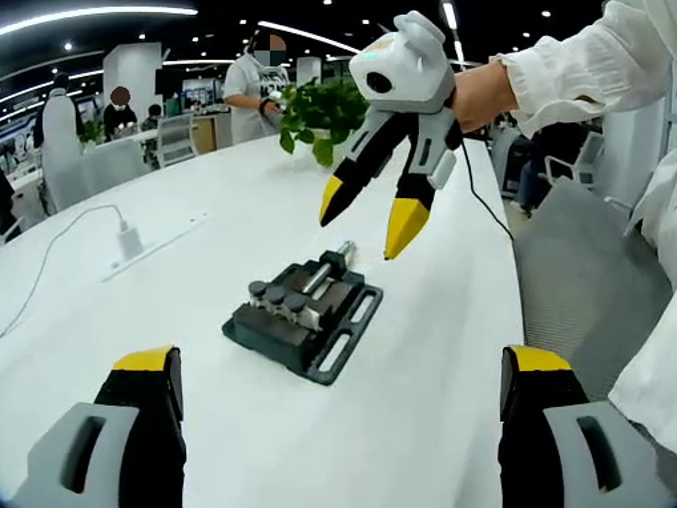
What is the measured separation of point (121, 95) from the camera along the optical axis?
2.65 meters

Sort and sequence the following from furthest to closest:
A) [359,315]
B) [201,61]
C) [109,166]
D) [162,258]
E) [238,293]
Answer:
[201,61]
[109,166]
[162,258]
[238,293]
[359,315]

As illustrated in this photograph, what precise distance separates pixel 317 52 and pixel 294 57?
557 millimetres

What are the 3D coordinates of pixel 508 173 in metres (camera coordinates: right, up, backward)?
(1.951, 0.883, -2.693)

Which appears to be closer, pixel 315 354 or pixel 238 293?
pixel 315 354

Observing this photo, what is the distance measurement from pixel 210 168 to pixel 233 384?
0.89 meters

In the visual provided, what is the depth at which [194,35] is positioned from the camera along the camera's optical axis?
408.6 cm

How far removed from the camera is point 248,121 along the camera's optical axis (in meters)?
1.57

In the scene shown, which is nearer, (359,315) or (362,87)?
(362,87)

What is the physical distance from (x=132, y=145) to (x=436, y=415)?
1371mm

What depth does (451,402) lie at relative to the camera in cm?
21.8

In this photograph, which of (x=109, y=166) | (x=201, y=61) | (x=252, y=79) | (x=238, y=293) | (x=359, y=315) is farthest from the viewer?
(x=201, y=61)

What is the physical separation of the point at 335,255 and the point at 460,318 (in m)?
0.17

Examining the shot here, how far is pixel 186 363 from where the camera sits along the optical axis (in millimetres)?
246

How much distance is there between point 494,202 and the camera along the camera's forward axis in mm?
649

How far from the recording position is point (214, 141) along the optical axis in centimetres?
461.5

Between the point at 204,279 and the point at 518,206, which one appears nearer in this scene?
the point at 204,279

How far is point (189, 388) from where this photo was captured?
0.724ft

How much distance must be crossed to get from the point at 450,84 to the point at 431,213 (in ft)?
1.30

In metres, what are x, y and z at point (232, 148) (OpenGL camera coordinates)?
(-0.520, 0.508, -1.229)

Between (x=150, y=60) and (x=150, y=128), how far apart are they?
8.268 feet

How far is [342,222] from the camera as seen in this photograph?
0.53 metres

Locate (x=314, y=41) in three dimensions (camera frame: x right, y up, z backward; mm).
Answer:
(-559, 4912, -5171)
